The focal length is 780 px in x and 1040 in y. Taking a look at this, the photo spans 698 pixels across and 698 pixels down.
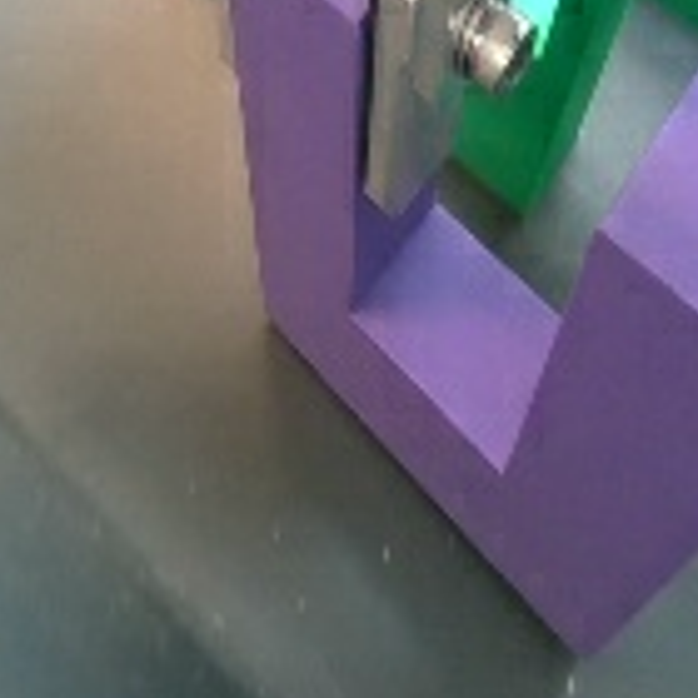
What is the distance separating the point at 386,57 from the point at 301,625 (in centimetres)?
10.9

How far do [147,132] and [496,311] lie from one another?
0.382 ft

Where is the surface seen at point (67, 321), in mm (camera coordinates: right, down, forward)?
(-77, -6, 207)

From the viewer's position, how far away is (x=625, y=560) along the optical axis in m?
0.143

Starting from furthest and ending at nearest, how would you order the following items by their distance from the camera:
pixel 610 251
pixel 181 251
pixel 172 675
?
pixel 181 251
pixel 172 675
pixel 610 251

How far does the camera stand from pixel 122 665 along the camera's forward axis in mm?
158

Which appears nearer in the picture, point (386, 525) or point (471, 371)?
point (471, 371)

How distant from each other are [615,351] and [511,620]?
0.091m

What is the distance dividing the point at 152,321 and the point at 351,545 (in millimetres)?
70

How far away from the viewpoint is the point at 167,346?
0.678 feet

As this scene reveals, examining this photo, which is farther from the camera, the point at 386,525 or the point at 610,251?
the point at 386,525

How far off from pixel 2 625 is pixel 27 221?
0.322 ft

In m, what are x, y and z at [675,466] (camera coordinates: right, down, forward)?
(0.047, 0.012, 0.117)

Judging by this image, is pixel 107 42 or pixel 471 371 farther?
pixel 107 42

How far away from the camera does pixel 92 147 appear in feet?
0.740

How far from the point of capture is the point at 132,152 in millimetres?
226

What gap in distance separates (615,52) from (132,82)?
0.503 feet

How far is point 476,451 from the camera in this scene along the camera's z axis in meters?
0.163

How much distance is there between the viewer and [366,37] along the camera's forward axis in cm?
11.6

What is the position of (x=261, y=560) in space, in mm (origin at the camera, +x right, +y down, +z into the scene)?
(-21, 38, 191)

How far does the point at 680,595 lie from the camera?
0.641 feet

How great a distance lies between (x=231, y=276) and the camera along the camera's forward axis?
0.215 meters

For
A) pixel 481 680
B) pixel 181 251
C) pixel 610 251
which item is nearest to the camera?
pixel 610 251
